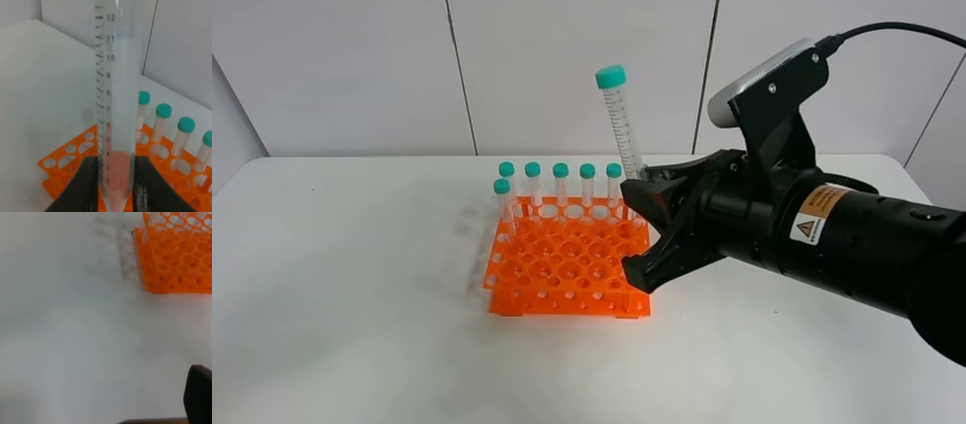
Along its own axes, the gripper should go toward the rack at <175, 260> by 147 mm to the right and 27 mm up.
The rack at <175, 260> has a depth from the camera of 336 mm.
